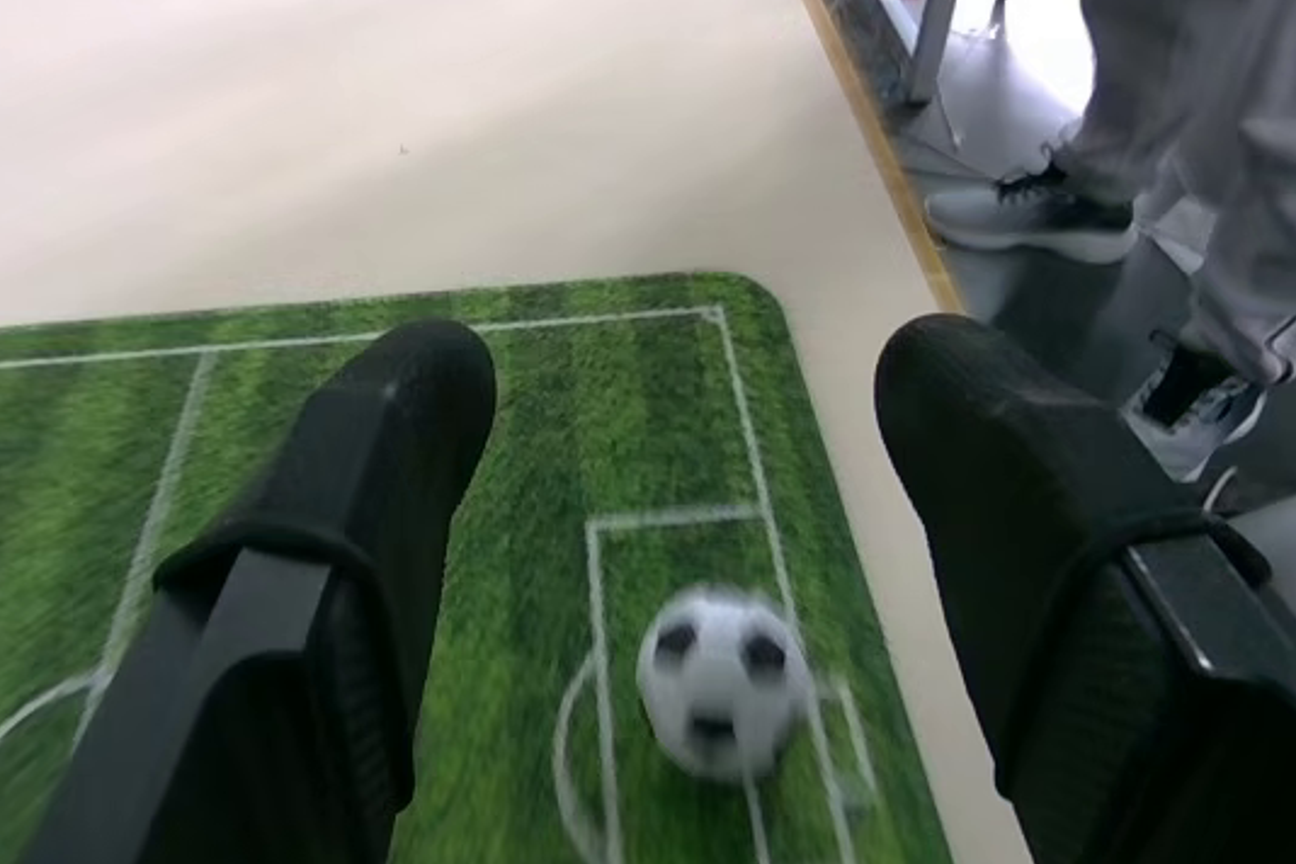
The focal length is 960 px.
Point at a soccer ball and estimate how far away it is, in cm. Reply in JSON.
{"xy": [726, 688], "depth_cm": 12.3}
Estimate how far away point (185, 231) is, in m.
0.238
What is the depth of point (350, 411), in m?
0.078
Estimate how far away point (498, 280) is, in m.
0.214
